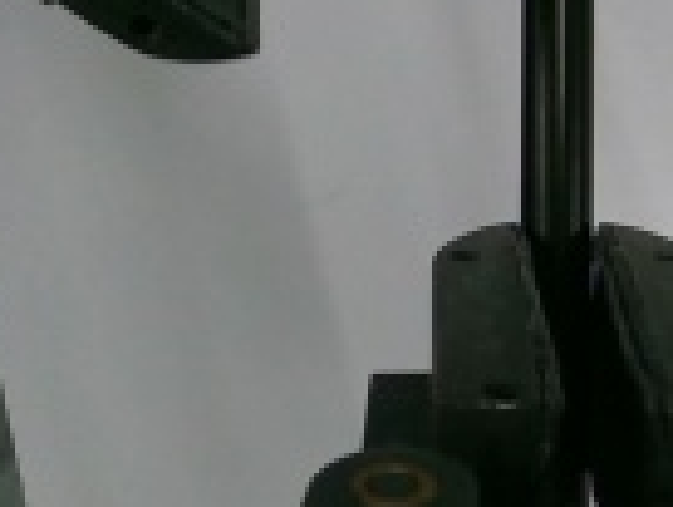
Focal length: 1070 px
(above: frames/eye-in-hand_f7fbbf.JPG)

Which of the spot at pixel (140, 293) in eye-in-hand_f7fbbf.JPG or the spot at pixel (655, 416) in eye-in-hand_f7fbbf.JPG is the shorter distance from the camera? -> Going with the spot at pixel (655, 416) in eye-in-hand_f7fbbf.JPG.
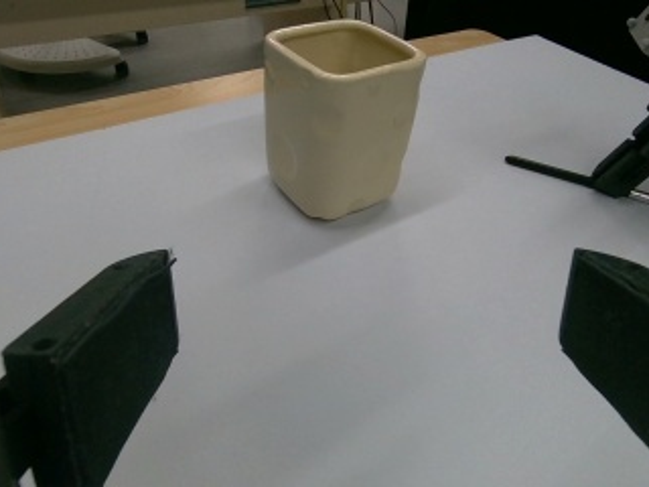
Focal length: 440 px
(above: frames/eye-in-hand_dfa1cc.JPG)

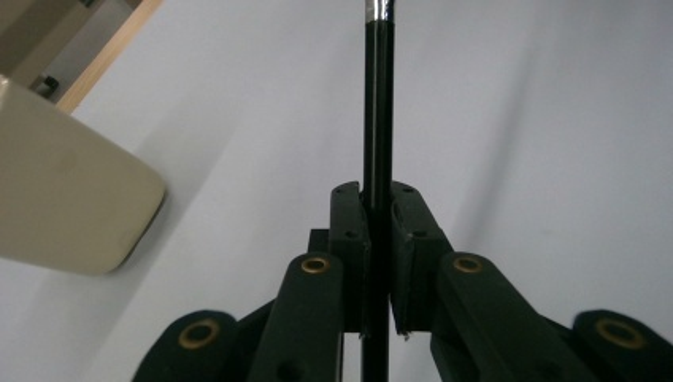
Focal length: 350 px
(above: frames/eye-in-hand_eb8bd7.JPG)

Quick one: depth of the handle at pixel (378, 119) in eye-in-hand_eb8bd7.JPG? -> Depth: 3.4 inches.
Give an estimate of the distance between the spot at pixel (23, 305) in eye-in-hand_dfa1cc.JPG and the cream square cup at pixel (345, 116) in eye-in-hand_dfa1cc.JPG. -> approx 8.3 inches
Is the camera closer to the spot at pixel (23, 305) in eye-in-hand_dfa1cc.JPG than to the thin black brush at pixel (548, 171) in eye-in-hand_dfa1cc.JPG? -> Yep
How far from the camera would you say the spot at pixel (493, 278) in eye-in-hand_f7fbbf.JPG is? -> 3.4 inches, roughly.
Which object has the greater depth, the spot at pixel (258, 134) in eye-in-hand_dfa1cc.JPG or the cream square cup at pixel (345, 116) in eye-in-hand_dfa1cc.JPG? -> My answer is the spot at pixel (258, 134) in eye-in-hand_dfa1cc.JPG.
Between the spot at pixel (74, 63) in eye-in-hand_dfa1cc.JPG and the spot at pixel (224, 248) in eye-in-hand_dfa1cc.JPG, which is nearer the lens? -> Looks like the spot at pixel (224, 248) in eye-in-hand_dfa1cc.JPG.
